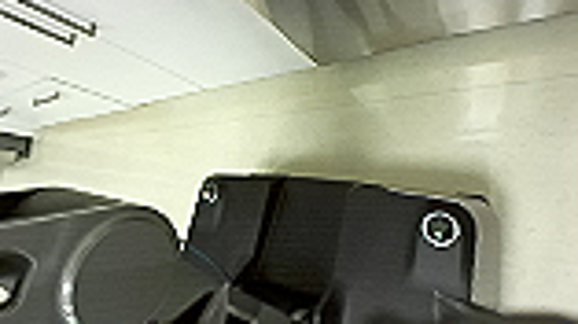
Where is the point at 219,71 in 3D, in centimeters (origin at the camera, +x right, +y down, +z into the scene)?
(-22.3, -28.8, 105.4)

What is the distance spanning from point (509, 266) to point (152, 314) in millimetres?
732

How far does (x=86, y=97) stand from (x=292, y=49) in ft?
3.374

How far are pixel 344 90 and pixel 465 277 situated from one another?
644mm

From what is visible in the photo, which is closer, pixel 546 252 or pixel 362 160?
pixel 546 252

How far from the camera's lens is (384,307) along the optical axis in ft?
1.819

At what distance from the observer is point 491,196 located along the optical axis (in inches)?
29.81

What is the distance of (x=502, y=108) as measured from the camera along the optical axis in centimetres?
78.0

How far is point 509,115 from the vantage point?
0.769 m

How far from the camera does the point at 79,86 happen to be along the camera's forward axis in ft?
4.226

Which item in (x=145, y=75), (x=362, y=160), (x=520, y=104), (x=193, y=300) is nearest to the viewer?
(x=193, y=300)

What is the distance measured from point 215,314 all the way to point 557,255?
2.651ft

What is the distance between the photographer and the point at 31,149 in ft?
7.639

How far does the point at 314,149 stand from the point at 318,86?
206 millimetres

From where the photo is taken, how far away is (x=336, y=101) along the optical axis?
3.329 ft

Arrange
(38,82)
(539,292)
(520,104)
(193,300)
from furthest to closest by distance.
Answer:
(38,82)
(520,104)
(539,292)
(193,300)

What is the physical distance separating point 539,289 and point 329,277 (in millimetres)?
434

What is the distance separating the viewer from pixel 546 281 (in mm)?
678

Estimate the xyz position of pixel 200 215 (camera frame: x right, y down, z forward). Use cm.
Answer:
(-22.6, 13.7, 85.2)

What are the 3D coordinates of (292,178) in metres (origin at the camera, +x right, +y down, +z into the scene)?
(0.009, 0.040, 0.797)

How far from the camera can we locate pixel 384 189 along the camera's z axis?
613mm

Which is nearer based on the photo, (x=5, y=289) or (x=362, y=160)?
(x=5, y=289)
